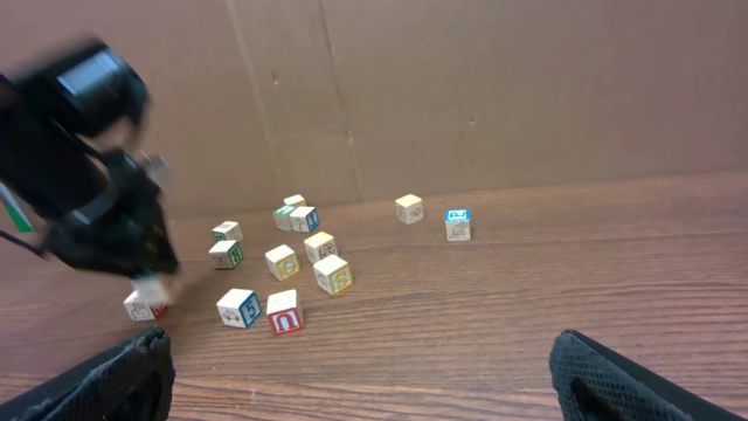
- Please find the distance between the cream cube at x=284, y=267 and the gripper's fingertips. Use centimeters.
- 39.9 cm.
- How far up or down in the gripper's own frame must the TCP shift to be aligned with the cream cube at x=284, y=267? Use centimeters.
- Down: 19.3 cm.
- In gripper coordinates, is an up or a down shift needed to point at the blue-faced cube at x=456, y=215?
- Down.
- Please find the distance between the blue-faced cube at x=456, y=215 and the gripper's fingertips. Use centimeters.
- 40.4 cm.
